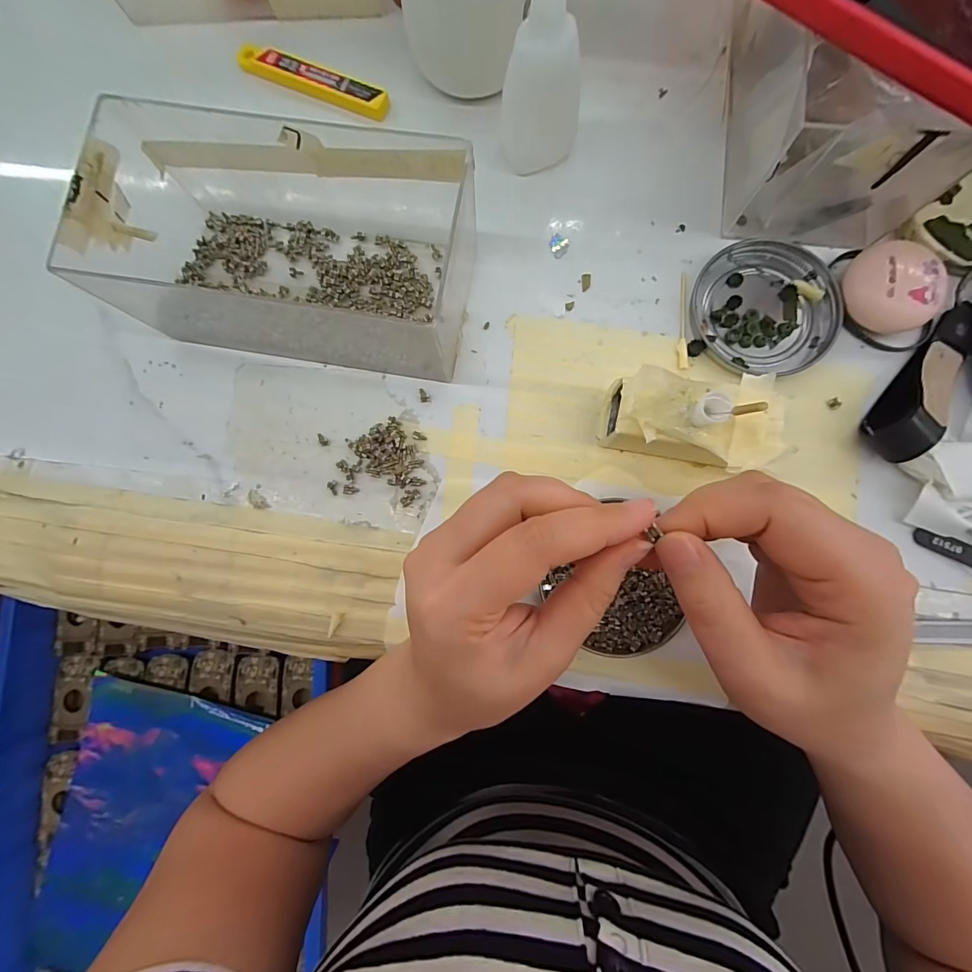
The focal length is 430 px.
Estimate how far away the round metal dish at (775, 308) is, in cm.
24.1
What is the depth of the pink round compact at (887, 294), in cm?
23.1
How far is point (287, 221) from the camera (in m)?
0.187
